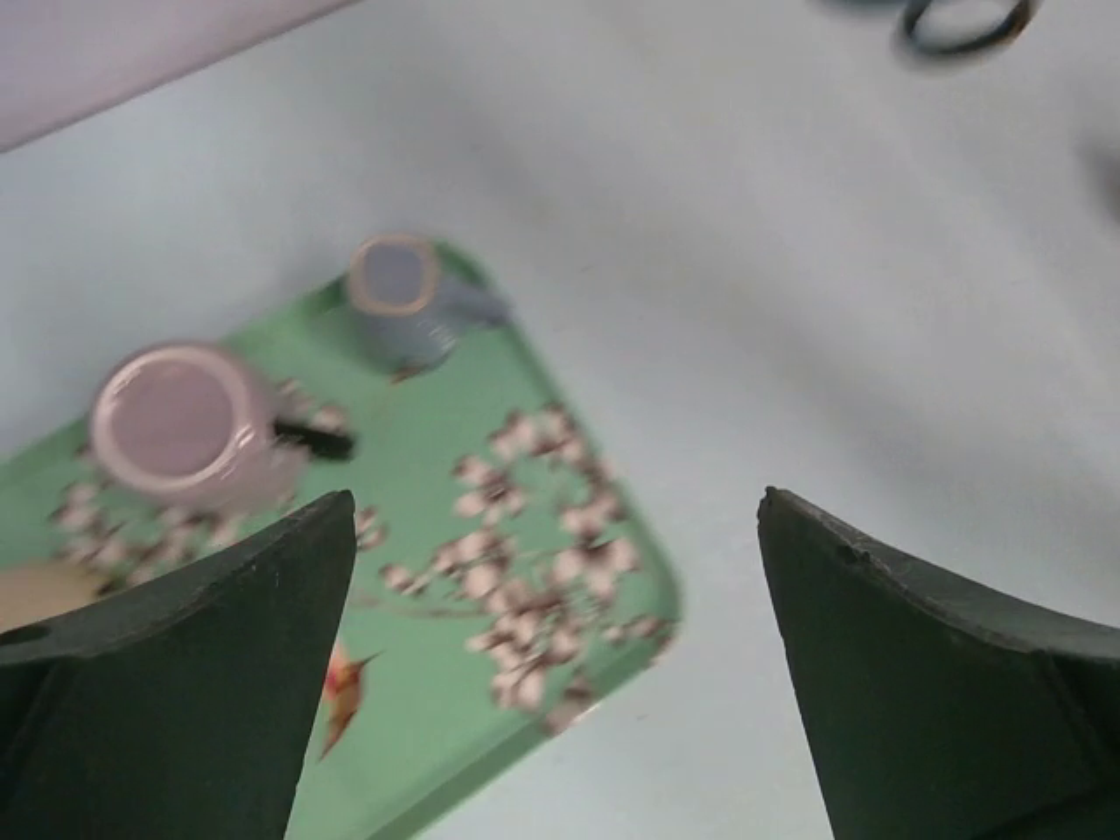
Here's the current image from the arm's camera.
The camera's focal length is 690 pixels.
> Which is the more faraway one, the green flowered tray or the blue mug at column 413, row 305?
green flowered tray
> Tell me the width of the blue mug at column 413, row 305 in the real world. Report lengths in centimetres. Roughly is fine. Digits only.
6
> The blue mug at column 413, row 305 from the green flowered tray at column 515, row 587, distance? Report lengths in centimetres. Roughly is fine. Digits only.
18
